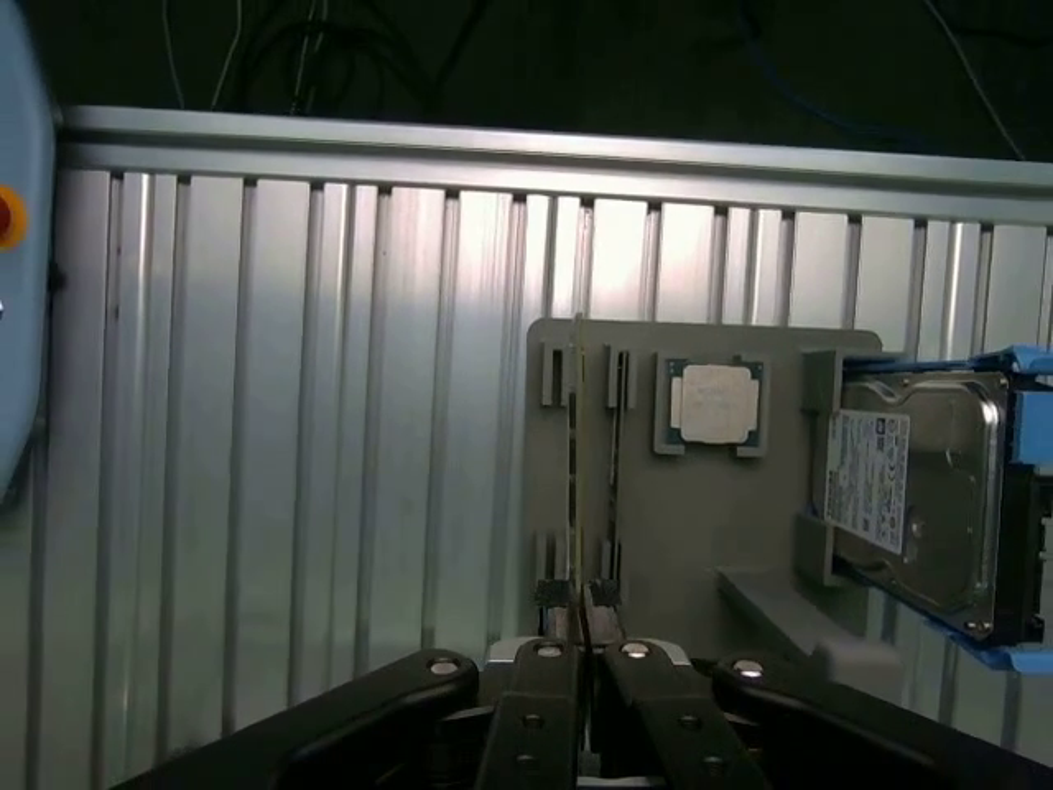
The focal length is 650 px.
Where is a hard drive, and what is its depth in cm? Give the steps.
Position in the image: (938, 502)
Edge pixels: (928, 616), (936, 367)
Apparent size = √((936 − 928)² + (616 − 367)²) = 249 px
Physical size ≈ 10.3 cm
Depth = focal length × physical size ÷ apparent size = 650 × 10.3 ÷ 249 = 26.9 cm
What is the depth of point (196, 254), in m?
0.38
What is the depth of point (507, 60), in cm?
119.0
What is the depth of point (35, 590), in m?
0.39
